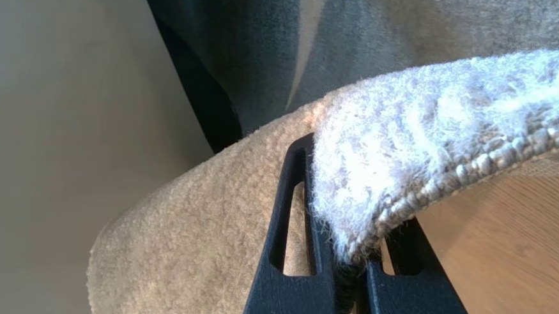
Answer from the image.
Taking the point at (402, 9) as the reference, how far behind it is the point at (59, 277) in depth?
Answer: The point at (59, 277) is 7.3cm farther back.
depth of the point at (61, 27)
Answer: Depth: 22.2cm.
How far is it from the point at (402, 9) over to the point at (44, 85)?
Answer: The distance is about 21.2cm.
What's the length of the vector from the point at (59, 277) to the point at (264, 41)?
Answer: Around 27.0cm.
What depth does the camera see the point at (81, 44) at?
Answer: It's 23.5cm away.
